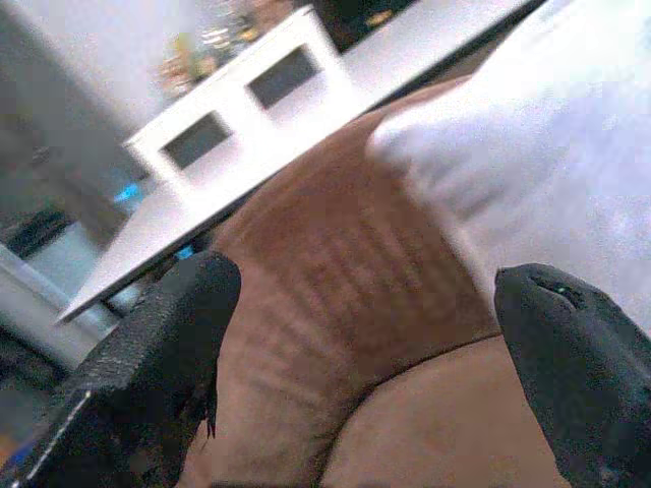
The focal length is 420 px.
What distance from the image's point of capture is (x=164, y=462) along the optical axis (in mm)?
68

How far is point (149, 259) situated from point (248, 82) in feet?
2.30

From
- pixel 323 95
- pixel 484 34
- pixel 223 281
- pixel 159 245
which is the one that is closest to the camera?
pixel 223 281

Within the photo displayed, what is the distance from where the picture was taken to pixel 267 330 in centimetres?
62.4

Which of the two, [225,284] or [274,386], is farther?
[274,386]

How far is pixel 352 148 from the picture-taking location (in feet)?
2.06

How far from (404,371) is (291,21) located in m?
1.02

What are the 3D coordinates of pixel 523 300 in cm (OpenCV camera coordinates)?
(4.1, 1.2, 8.7)

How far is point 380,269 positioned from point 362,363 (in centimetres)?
16.5

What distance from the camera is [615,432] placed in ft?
0.20

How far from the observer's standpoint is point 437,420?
1.900 feet

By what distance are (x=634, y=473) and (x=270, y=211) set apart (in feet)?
2.04

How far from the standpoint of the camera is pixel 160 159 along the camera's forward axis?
1.34 m

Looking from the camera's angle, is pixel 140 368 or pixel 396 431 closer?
pixel 140 368

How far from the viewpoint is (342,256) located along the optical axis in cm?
62.6

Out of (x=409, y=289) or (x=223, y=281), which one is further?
(x=409, y=289)

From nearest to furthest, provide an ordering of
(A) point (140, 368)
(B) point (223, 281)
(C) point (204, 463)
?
(A) point (140, 368)
(B) point (223, 281)
(C) point (204, 463)

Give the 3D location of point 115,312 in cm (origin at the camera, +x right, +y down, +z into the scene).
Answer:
(-46.2, 14.7, 88.5)

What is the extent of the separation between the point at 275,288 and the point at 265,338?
76mm

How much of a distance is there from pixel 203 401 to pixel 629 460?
70mm

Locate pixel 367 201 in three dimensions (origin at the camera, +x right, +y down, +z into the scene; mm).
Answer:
(55, -62, 611)

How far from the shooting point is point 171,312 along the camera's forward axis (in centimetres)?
6.9

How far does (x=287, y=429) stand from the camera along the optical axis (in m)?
0.61
